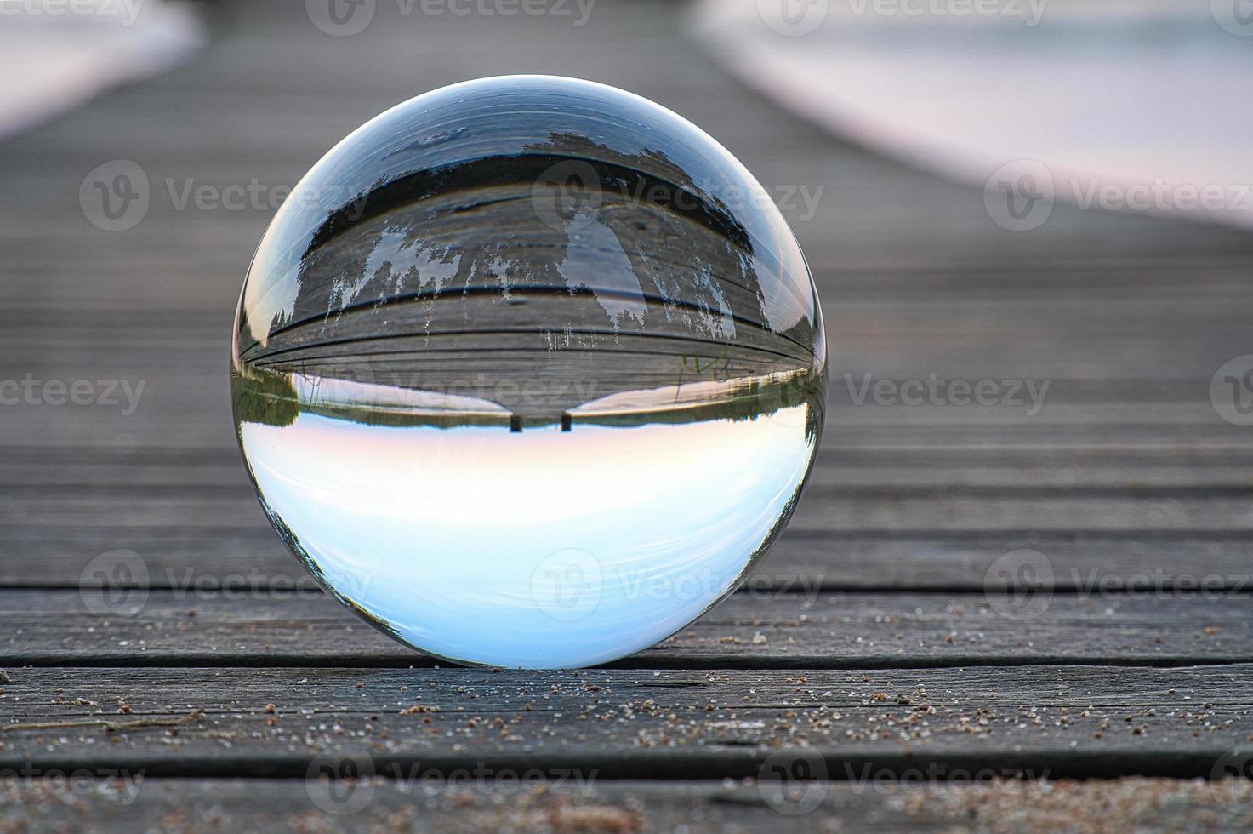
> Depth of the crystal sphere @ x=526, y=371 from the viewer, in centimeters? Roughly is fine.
24 cm
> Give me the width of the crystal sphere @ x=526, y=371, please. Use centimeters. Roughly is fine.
8 cm
